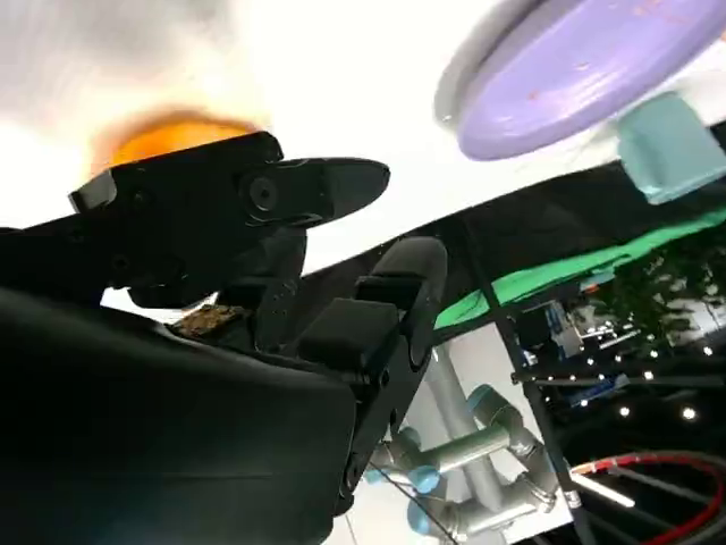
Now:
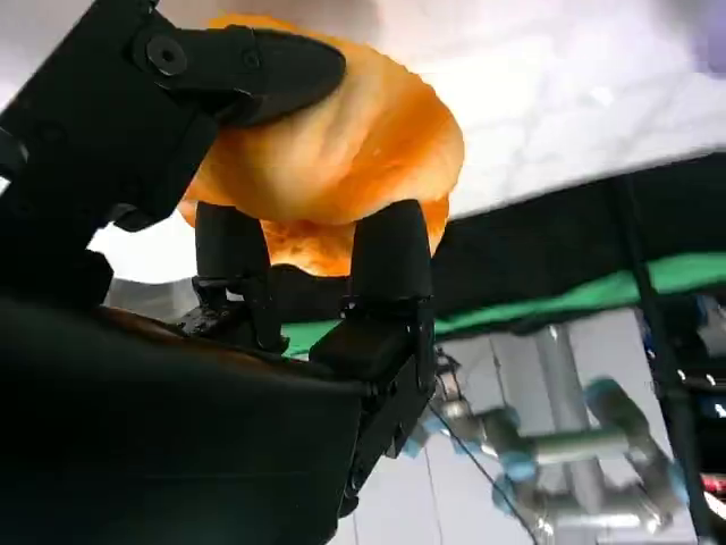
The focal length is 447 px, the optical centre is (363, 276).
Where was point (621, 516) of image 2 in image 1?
[518, 507]
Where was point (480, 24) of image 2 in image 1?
[342, 142]
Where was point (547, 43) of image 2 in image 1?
[384, 147]
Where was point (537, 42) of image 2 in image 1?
[378, 147]
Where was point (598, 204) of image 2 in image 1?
[447, 241]
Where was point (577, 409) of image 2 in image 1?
[465, 417]
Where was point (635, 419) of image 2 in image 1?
[511, 415]
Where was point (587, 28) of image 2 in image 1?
[406, 139]
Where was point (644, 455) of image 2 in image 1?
[524, 446]
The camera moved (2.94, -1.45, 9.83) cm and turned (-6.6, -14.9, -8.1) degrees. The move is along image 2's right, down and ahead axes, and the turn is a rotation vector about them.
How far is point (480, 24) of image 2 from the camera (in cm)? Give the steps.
Match in image 1: (342, 142)
Lens distortion: small
Corrected for the turn = (342, 142) rotated by (6.6, 14.9, 8.1) degrees = (486, 86)
Parallax in y = 86 - 24 = 62 px
Pixels from centre = 86 - 276 = -190 px
Depth = (focal length * move down - pixels from centre * move ahead) / parallax = (447 * (-1.45) - (-190) * 9.83) / 62 = (-648.15 - (-1867.7)) / 62 = 1219.55 / 62 = 19.7 cm
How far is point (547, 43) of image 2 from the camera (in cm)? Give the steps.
Match in image 1: (384, 147)
Lens distortion: small
Corrected for the turn = (384, 147) rotated by (6.6, 14.9, 8.1) degrees = (532, 94)
Parallax in y = 94 - 43 = 51 px
Pixels from centre = 94 - 276 = -182 px
Depth = (focal length * move down - pixels from centre * move ahead) / parallax = (447 * (-1.45) - (-182) * 9.83) / 51 = (-648.15 - (-1789.06)) / 51 = 1140.91 / 51 = 22.4 cm
